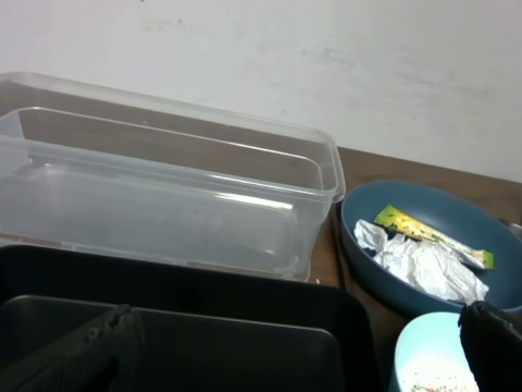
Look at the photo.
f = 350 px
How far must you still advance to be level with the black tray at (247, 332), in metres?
~0.127 m.
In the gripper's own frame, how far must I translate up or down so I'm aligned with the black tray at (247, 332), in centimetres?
14.1 cm down.
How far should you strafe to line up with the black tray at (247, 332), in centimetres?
4.0 cm left.
